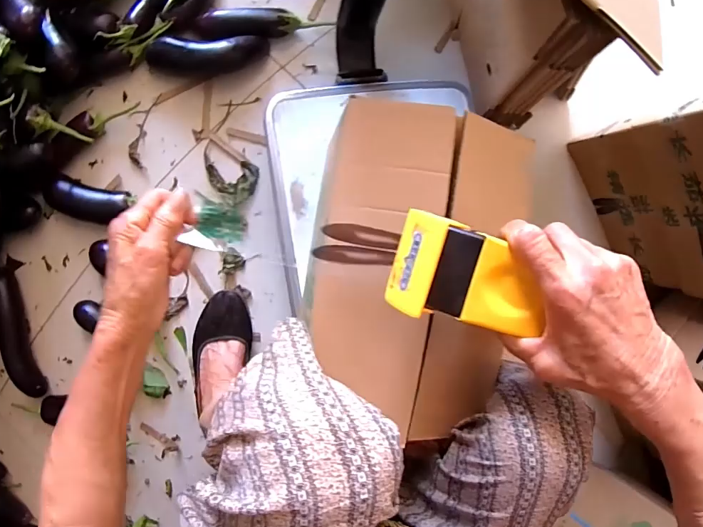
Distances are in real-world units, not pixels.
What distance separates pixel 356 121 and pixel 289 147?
21.8cm

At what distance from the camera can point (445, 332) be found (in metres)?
0.353

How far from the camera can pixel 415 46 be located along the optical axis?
2.203 ft

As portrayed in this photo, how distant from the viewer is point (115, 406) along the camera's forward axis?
0.303 meters

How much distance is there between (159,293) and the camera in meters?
0.331

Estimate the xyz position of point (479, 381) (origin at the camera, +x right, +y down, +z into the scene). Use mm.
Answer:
(118, 108, 381)

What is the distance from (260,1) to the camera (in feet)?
2.053

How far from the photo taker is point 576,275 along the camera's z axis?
235 mm

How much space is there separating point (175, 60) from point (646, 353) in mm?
666

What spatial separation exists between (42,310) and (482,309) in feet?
2.249

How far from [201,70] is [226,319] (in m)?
0.376

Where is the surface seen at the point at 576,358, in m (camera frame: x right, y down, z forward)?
(0.139, 0.056, 0.239)

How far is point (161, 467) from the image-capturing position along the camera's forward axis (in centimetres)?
64.4

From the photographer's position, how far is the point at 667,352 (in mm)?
225

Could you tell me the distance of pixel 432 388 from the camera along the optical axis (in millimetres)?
354

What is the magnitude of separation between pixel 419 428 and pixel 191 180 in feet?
1.561

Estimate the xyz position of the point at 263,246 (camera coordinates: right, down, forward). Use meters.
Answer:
(-0.131, -0.026, 0.645)
